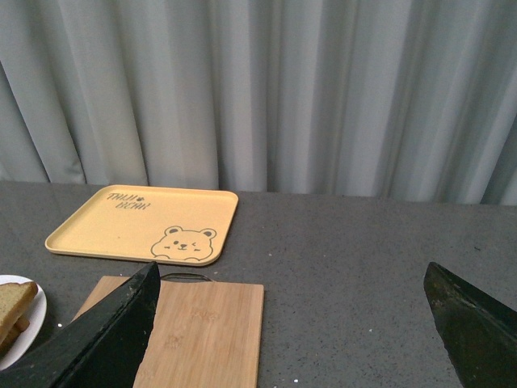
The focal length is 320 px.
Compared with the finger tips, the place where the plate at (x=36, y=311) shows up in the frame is lower.
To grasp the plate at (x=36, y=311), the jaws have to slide left.
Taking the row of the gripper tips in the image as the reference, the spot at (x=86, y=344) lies below it.
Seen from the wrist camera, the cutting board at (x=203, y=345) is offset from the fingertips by 7.2 centimeters to the left.
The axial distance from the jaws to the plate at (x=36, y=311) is 20.4 centimeters.
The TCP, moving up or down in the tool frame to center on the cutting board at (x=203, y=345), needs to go 26.2 centimeters down.
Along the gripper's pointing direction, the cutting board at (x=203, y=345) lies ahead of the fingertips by 15.8 centimeters.
